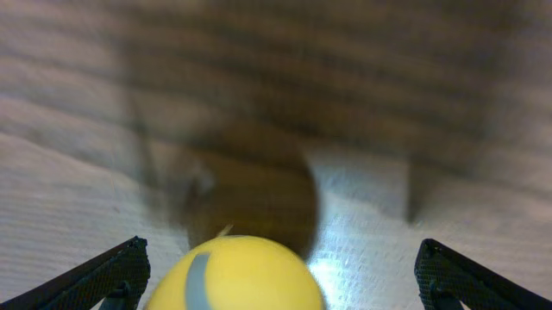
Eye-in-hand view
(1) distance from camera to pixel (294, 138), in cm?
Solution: ~10.0 cm
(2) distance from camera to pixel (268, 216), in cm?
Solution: ~10.9 cm
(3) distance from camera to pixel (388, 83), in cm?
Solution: ~9.3 cm
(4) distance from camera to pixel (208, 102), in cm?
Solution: ~9.7 cm
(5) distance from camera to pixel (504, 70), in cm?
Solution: ~9.0 cm
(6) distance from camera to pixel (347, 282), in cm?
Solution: ~11.8 cm
